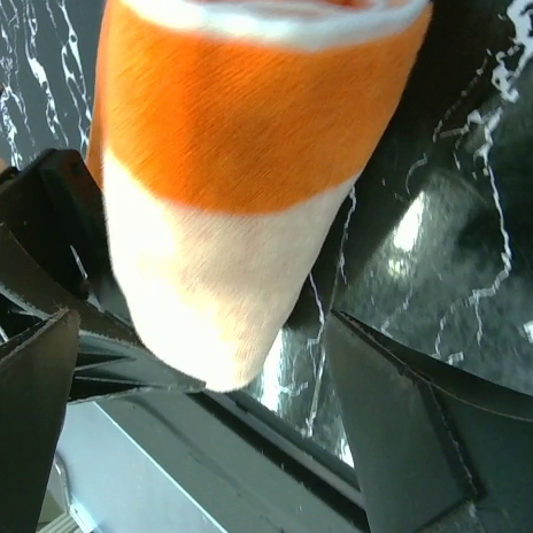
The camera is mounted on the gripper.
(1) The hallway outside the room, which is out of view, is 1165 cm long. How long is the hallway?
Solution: The hallway is 1165 cm long.
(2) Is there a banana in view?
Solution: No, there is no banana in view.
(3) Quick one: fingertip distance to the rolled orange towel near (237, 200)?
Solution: 42 mm
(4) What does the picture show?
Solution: A fuzzy orange and white fabric item is near black gripper jaws, over a glossy black surface with white marble veins.
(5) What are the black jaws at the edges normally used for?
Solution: gripping and picking up objects
